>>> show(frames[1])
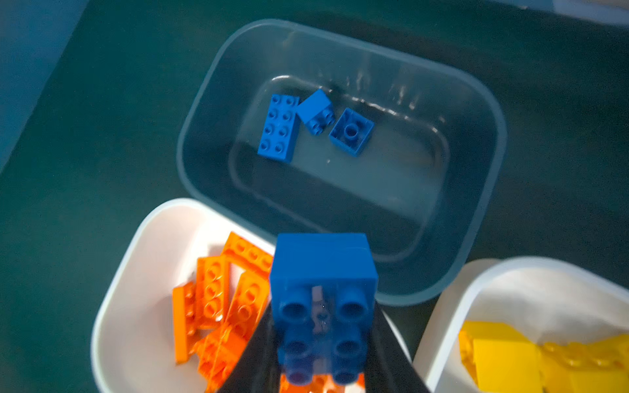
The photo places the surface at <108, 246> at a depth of 11 inches.
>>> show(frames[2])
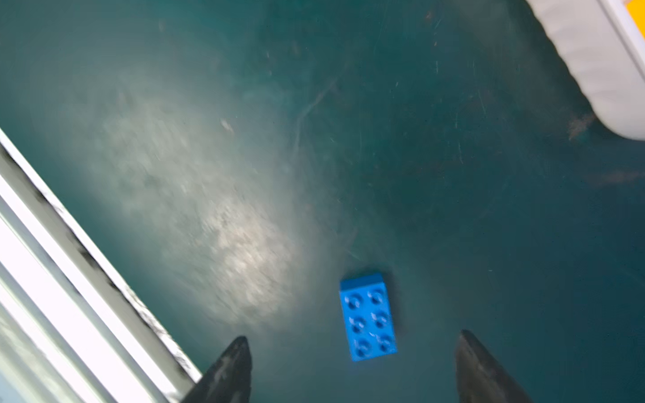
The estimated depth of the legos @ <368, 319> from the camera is 8 inches.
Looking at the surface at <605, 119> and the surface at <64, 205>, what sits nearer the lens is the surface at <605, 119>.
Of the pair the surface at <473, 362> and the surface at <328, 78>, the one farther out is the surface at <328, 78>.
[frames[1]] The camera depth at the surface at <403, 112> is 9 inches.
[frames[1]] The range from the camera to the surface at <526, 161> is 8 inches.
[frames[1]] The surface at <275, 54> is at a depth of 9 inches.
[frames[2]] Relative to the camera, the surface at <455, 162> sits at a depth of 8 inches.
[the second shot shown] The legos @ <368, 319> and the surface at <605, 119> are 8 inches apart.
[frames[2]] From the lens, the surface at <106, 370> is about 10 inches away.
